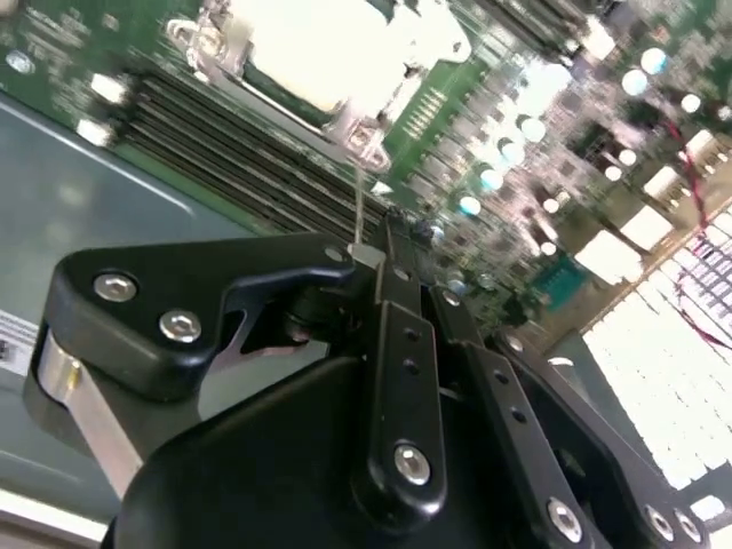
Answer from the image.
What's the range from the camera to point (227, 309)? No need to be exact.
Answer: 0.09 metres
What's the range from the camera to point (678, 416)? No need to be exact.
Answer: 0.15 metres
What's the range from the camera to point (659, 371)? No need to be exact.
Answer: 0.16 metres
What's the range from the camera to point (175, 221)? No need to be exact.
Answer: 0.20 metres
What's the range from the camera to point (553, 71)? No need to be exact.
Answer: 0.18 metres
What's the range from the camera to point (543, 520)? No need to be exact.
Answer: 0.06 metres
